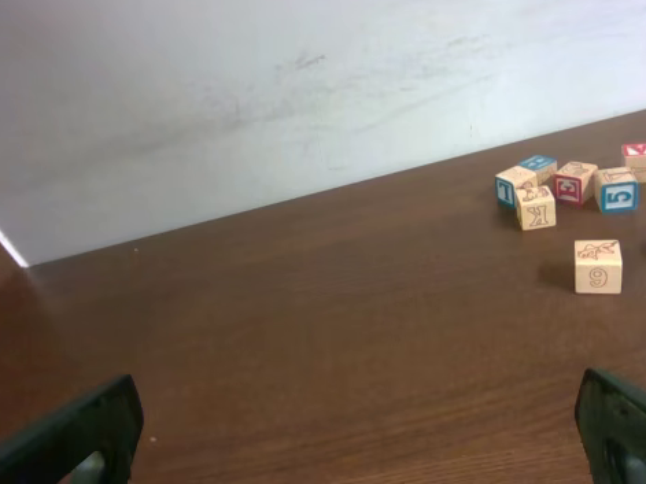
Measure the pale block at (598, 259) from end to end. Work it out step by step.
Physical span ≈ 3.8 cm
Edge pixels: (598, 240), (598, 292)
Span in pixels = 292 - 240 = 52 px
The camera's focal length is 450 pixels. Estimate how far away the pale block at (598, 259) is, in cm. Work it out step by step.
Depth = focal length · physical span / span in pixels = 450 · 3.8 / 52 = 32.9 cm
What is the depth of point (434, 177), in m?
0.568
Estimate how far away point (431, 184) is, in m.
0.551
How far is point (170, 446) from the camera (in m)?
0.311
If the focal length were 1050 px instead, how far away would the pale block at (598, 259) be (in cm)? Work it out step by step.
Depth = focal length · physical span / span in pixels = 1050 · 3.8 / 52 = 76.7 cm
